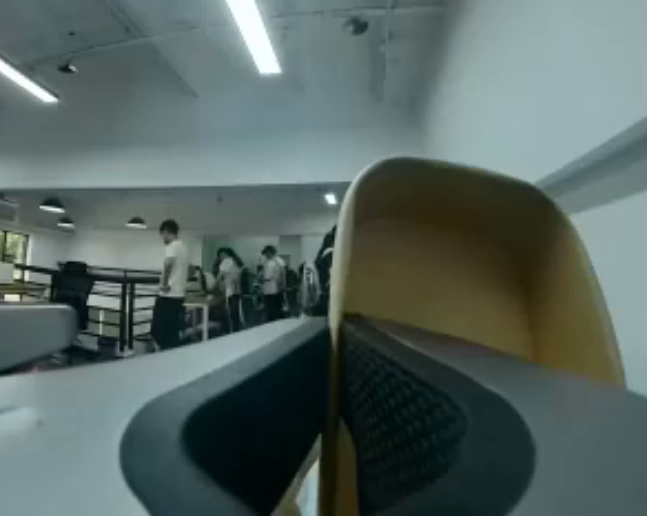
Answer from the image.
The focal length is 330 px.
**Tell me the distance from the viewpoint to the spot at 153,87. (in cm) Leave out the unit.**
398.9

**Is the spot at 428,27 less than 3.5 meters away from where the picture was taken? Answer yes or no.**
yes

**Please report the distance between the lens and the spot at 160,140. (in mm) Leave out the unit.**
4008

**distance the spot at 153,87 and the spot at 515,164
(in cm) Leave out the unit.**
460.7

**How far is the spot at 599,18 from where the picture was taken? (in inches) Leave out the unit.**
25.7

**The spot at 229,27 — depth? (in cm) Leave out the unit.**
257.0

